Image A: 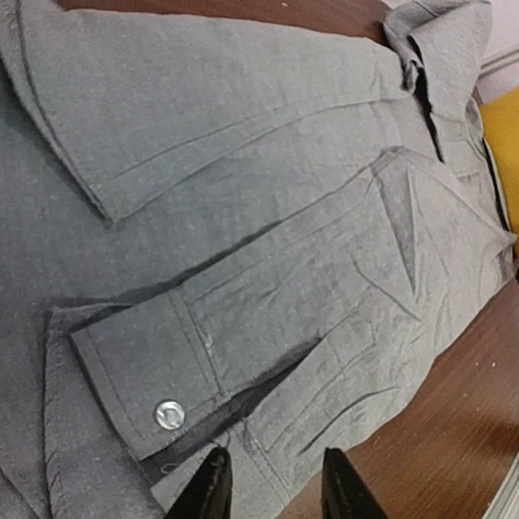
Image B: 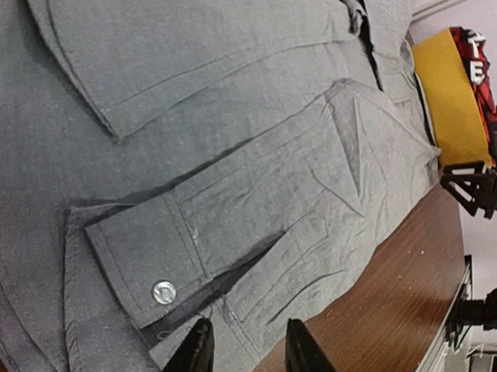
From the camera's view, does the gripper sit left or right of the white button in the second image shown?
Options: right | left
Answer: right
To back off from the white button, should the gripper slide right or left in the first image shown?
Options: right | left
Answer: right
